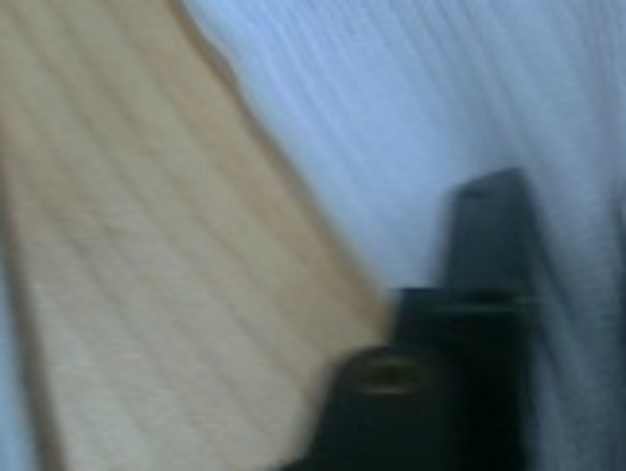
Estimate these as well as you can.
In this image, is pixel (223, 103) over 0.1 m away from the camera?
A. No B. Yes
B.
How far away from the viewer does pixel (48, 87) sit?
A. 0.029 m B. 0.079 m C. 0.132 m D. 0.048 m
C.
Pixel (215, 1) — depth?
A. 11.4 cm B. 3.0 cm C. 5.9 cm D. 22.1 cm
A.
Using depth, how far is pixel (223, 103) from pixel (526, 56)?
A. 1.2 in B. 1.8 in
B.
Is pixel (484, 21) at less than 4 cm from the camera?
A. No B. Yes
A.
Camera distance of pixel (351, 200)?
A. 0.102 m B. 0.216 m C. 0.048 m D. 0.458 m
A.
